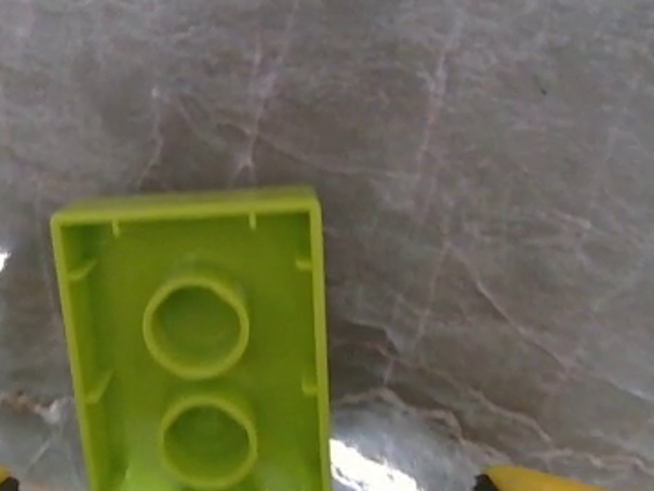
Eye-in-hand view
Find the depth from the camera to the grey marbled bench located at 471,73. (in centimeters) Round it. 9 centimeters
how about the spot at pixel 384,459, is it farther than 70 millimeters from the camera Yes
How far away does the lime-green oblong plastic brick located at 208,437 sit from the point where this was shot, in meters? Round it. 0.09 meters
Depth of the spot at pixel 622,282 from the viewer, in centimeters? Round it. 10 centimeters
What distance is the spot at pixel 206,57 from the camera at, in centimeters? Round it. 9 centimeters
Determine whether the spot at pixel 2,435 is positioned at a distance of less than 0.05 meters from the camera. No
